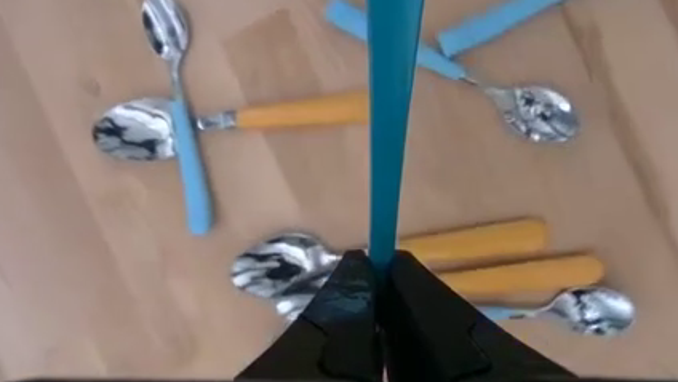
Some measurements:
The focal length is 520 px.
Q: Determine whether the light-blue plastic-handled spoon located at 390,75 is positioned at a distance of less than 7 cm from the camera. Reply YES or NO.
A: NO.
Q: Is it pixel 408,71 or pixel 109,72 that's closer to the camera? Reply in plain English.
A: I'd say pixel 408,71.
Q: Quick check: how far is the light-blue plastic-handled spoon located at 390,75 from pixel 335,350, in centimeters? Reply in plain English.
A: About 5.0 cm.
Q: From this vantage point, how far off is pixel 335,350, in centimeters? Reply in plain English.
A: That's 6.5 cm.
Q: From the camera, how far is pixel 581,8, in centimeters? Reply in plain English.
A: I'd say 28.6 cm.
